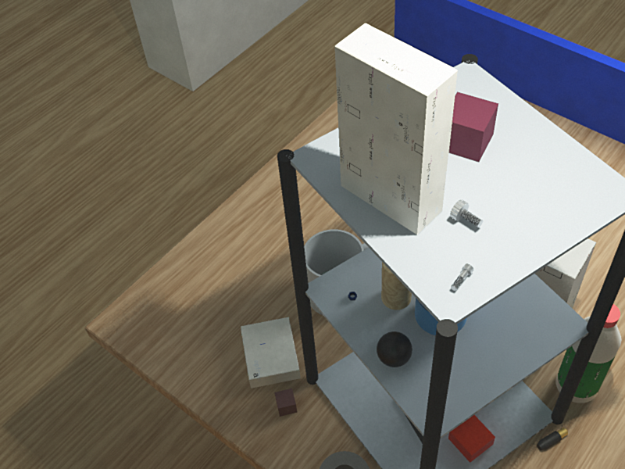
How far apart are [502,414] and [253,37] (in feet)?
5.933

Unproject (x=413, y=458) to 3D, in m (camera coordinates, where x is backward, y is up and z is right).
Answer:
(-1.073, -0.300, 0.136)

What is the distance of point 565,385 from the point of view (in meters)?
1.020

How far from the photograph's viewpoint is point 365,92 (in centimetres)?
64.5

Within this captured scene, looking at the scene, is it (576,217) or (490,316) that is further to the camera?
(490,316)

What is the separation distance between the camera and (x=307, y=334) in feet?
3.430

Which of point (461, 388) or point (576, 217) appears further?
point (461, 388)

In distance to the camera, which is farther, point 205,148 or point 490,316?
point 205,148

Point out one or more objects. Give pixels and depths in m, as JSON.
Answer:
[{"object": "bolt", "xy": [462, 277], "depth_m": 0.684}, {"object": "plug", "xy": [551, 439], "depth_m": 1.068}, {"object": "cube", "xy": [472, 126], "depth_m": 0.747}, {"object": "block", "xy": [286, 402], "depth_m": 1.112}]

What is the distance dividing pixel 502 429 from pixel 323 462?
0.249 m

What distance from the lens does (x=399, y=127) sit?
2.103 ft

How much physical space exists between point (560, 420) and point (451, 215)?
49.7cm

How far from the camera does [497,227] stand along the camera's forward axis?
72.4 centimetres

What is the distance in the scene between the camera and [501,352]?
90.5 cm

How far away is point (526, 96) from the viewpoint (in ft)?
4.879

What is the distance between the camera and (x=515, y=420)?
109.8 cm

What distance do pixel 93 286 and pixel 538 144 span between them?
1.512 meters

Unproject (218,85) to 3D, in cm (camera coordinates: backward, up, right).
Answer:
(-251.4, 46.7, -29.6)
